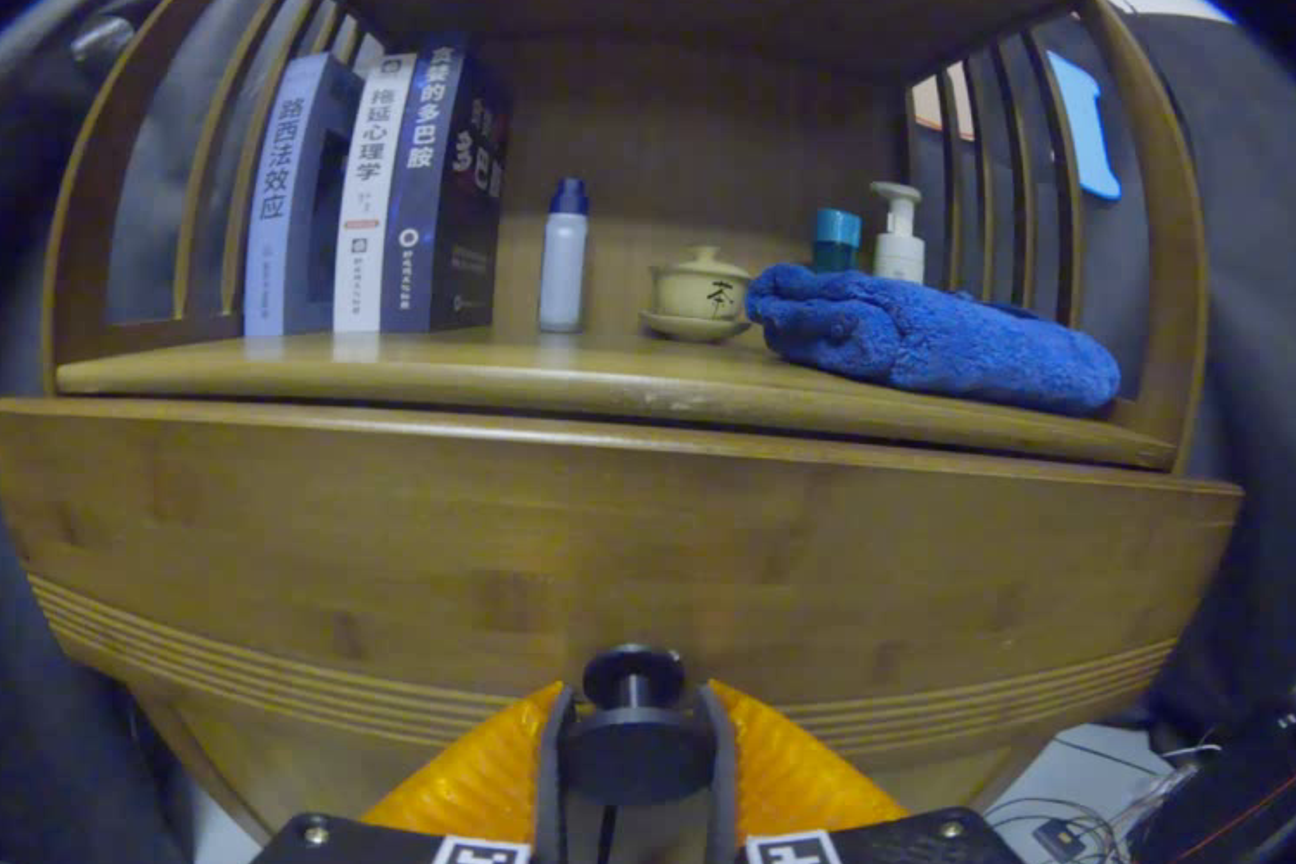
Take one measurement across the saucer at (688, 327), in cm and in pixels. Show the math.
Physical span ≈ 7.2 cm
Edge pixels: (644, 324), (741, 331)
Span in pixels = √((741 - 644)² + (331 - 324)²) = 97 px
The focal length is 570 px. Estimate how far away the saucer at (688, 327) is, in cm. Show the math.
Distance = focal length · physical span / span in pixels = 570 · 7.2 / 97 = 42.3 cm
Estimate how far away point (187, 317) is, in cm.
24.0
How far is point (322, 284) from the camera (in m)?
0.330
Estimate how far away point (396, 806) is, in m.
0.082
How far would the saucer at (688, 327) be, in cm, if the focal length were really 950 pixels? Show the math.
Distance = focal length · physical span / span in pixels = 950 · 7.2 / 97 = 70.5 cm
